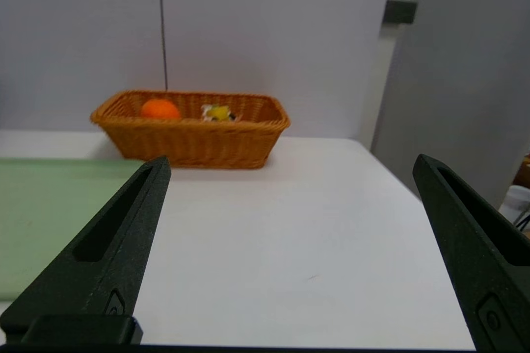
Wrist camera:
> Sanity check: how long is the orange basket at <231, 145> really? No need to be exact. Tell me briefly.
10 in end to end.
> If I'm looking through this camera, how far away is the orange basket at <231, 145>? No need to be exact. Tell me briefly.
19 in from the camera.
